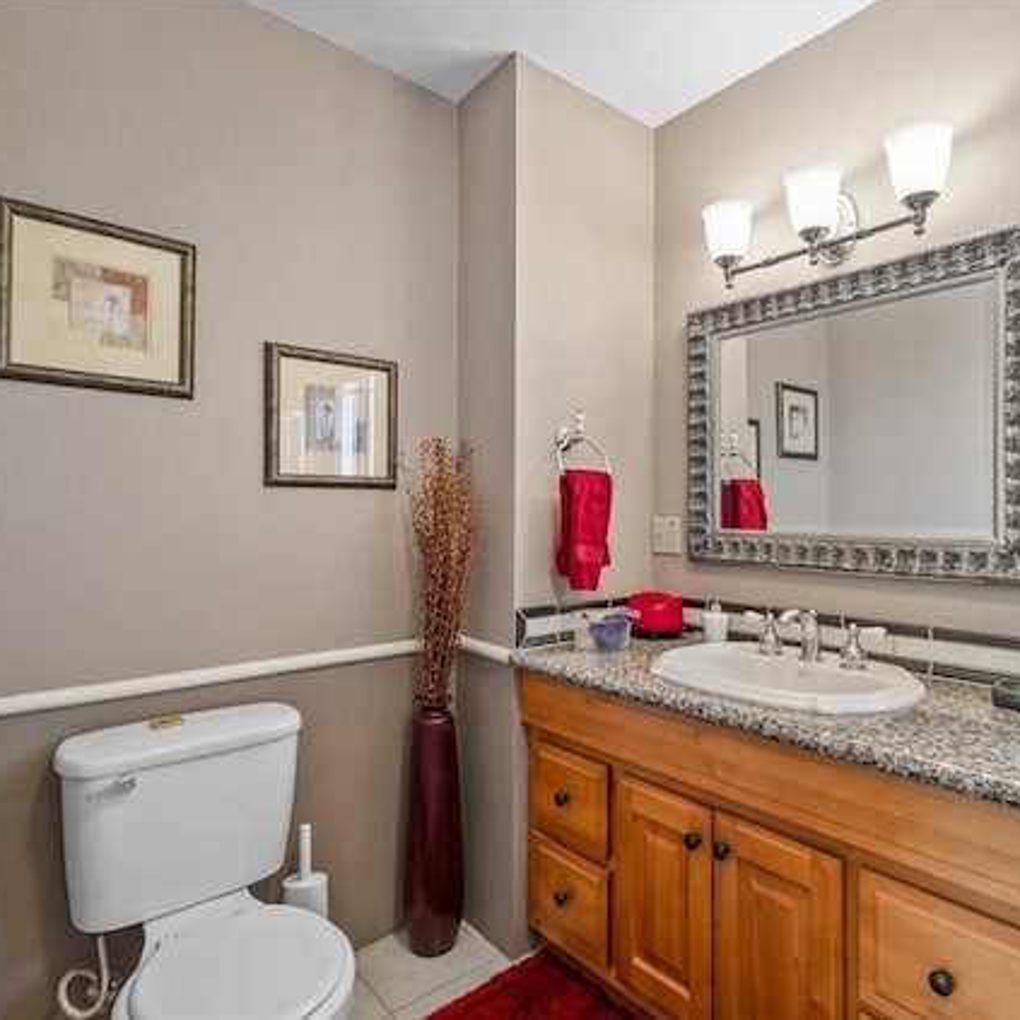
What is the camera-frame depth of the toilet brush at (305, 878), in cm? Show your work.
Opposite edges: (305, 822), (307, 910)
Actual span across the view ≈ 22.1 cm
Span in the image = √((307 - 305)² + (910 - 822)²) = 88 px
Focal length ≈ 660 px
Depth = focal length · actual span / span in the image = 660 · 22.1 / 88 = 165.8 cm
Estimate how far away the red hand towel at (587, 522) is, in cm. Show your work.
Opposite edges: (585, 468), (581, 592)
Actual span across the view ≈ 35.1 cm
Span in the image = √((585 - 581)² + (592 - 468)²) = 124 px
Depth = focal length · actual span / span in the image = 660 · 35.1 / 124 = 186.8 cm
